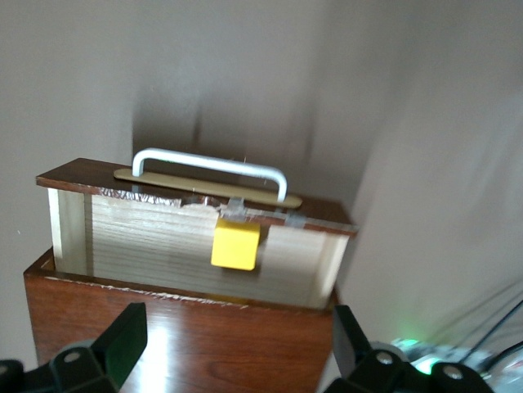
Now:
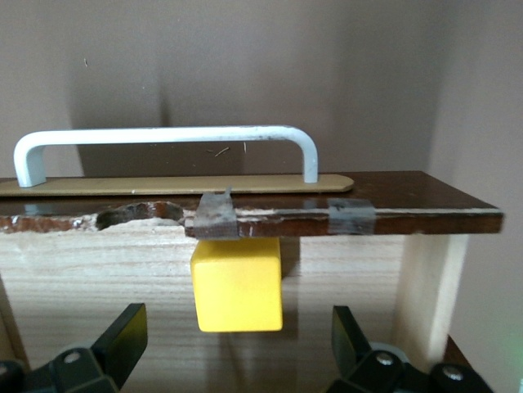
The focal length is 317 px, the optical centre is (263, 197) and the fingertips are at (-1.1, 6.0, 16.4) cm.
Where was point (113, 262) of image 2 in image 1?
[161, 221]
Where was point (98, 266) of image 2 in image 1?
[152, 222]
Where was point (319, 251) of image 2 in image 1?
[279, 234]
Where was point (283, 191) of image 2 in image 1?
[267, 203]
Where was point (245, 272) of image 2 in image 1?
[241, 238]
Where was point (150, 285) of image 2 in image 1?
[180, 237]
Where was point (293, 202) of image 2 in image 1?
[271, 208]
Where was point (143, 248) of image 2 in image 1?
[181, 216]
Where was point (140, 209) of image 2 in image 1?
[198, 199]
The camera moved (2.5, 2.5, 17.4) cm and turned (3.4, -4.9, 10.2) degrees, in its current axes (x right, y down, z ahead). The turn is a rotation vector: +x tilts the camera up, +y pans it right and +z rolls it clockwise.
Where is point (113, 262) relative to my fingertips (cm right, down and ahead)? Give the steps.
Match in image 1: (161, 221)
Lens distortion: small
Corrected for the turn = (161, 221) rotated by (-3.4, 4.9, -10.2) degrees = (197, 254)
Shift in x = 197 - 113 = 84 px
Pixels from centre = 197 - 263 = -66 px
Depth = (focal length × move right - pixels from centre × move ahead) / shift = (317 × 2.5 - (-66) × 17.4) / 84 = (792.5 - (-1148.4)) / 84 = 1940.9 / 84 = 23.1 cm
Right of the camera = (x - centre x) × depth / focal length = (113 - 263) × 23.1 / 317 = -10.9 cm
Down from the camera = (y - centre y) × depth / focal length = (262 - 197) × 23.1 / 317 = 4.7 cm
Offset = (right, down, depth) - fingertips = (-10.9, 4.7, 23.1) - (-1.1, 6.0, 16.4) = (-9.8, -1.3, 6.7) cm
Would the fingertips close on that exact spot? no
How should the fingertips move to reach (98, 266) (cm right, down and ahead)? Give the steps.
Match in image 1: (152, 222)
Lens distortion: small
Corrected for the turn = (152, 222) rotated by (-3.4, 4.9, -10.2) degrees = (188, 257)
Shift in x = 188 - 98 = 90 px
Pixels from centre = 188 - 263 = -75 px
Depth = (focal length × move right - pixels from centre × move ahead) / shift = (317 × 2.5 - (-75) × 17.4) / 90 = (792.5 - (-1305)) / 90 = 2097.5 / 90 = 23.3 cm
Right of the camera = (x - centre x) × depth / focal length = (98 - 263) × 23.3 / 317 = -12.1 cm
Down from the camera = (y - centre y) × depth / focal length = (266 - 197) × 23.3 / 317 = 5.1 cm
Offset = (right, down, depth) - fingertips = (-12.1, 5.1, 23.3) - (-1.1, 6.0, 16.4) = (-11.0, -0.9, 6.9) cm
Would the fingertips close on that exact spot? no
